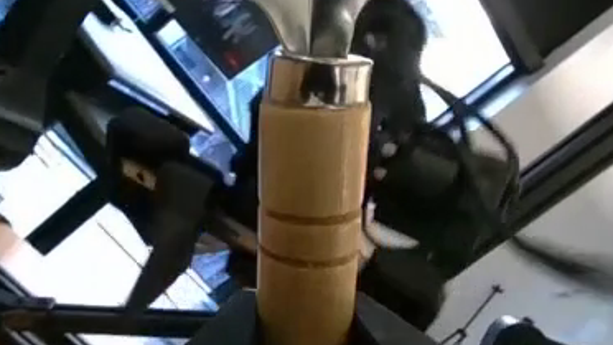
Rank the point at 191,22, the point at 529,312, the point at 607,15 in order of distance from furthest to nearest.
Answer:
the point at 607,15
the point at 529,312
the point at 191,22

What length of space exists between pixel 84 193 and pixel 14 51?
1157 millimetres

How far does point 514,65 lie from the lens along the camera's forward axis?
3512mm

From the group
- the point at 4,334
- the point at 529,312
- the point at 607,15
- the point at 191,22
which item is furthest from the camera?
the point at 607,15

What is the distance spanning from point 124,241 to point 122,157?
8.790 feet

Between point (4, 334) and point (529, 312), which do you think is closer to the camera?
point (4, 334)

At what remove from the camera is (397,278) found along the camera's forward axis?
0.248 m

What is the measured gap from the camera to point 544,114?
10.671 feet

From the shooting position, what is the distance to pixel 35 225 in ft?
4.816

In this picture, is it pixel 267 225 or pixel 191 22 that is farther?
pixel 191 22

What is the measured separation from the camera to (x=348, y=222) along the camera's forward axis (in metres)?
0.087

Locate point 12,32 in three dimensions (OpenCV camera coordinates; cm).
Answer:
(-22.1, -10.6, 38.8)

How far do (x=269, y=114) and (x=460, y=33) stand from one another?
356.9cm

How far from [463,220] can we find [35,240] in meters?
1.443

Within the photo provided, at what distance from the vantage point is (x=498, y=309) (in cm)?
320.4

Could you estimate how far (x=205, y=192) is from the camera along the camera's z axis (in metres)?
0.258

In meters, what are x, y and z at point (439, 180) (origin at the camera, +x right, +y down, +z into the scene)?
(0.076, 0.006, 0.323)

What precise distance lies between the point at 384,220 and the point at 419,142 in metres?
0.050

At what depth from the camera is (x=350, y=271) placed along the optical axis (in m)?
0.089

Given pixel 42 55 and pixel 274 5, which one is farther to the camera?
pixel 42 55

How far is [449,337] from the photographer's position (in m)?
3.266

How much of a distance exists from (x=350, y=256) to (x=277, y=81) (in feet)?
0.100

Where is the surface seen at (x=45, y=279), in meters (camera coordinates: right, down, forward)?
(-0.296, 0.121, 0.568)
